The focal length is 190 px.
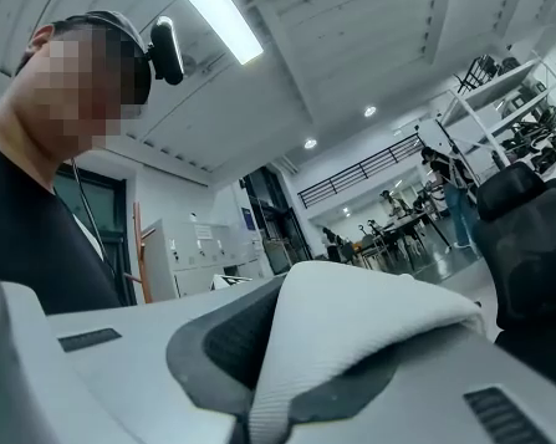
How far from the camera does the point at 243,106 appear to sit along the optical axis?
189.6cm

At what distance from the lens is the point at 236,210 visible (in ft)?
10.90

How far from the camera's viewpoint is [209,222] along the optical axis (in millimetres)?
2666

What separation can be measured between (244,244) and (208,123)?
5.027 feet

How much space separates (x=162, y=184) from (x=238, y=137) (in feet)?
3.87

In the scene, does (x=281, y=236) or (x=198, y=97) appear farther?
(x=281, y=236)

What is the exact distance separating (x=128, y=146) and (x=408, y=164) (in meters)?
4.88

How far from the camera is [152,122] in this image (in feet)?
5.23

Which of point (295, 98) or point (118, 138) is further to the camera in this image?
point (295, 98)

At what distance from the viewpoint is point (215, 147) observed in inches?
92.92

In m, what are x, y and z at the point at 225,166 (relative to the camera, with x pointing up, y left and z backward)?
(0.832, 0.801, -2.710)

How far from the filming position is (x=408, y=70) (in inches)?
81.23

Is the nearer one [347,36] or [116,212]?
[347,36]

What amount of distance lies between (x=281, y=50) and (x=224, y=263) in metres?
2.19

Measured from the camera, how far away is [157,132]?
5.697ft

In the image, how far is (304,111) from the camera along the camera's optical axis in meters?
2.23

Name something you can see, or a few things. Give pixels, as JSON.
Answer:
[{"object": "chair", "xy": [544, 249]}, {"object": "bag", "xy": [356, 336]}]

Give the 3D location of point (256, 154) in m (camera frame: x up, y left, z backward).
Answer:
(0.948, 0.308, -2.544)
